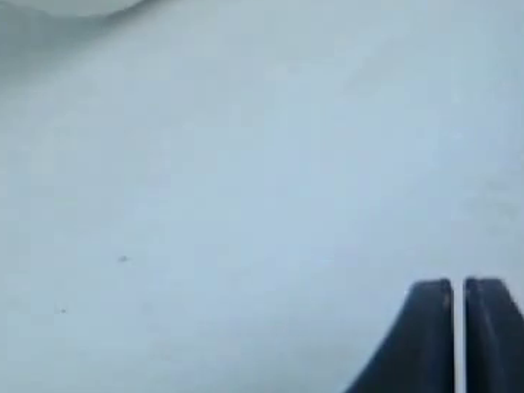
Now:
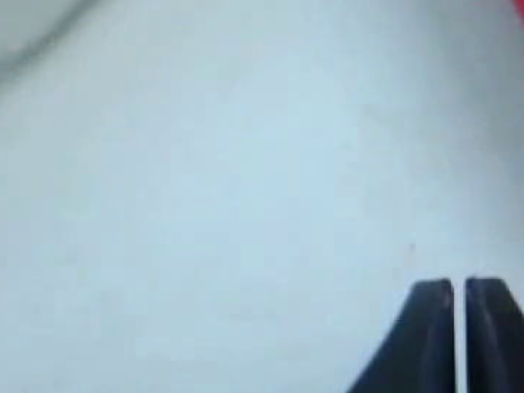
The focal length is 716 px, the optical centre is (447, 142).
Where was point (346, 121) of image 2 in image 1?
[487, 159]
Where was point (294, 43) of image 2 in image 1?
[431, 58]
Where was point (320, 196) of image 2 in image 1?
[442, 242]
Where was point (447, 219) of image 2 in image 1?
out of view
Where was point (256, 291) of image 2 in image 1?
[346, 342]
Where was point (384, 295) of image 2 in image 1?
hidden
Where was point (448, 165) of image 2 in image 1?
out of view
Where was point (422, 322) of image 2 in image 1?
on the gripper
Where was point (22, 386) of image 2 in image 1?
out of view
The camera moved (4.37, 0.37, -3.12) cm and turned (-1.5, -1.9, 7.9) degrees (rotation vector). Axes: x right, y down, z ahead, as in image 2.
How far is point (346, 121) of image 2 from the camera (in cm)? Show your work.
In image 1: (487, 159)
Lens distortion: small
Corrected for the turn = (487, 159) rotated by (1.5, 1.9, -7.9) degrees = (511, 133)
Shift in x = 511 - 346 = 165 px
Pixels from centre = 511 - 447 = 64 px
Depth = (focal length * move right - pixels from centre * move ahead) / shift = (716 * 4.37 - 64 * (-3.12)) / 165 = (3128.92 - (-199.68)) / 165 = 3328.6 / 165 = 20.2 cm
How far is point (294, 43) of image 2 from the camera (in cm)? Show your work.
In image 1: (431, 58)
Lens distortion: small
Corrected for the turn = (431, 58) rotated by (1.5, 1.9, -7.9) degrees = (442, 40)
Shift in x = 442 - 294 = 148 px
Pixels from centre = 442 - 447 = -5 px
Depth = (focal length * move right - pixels from centre * move ahead) / shift = (716 * 4.37 - (-5) * (-3.12)) / 148 = (3128.92 - 15.6) / 148 = 3113.32 / 148 = 21.0 cm
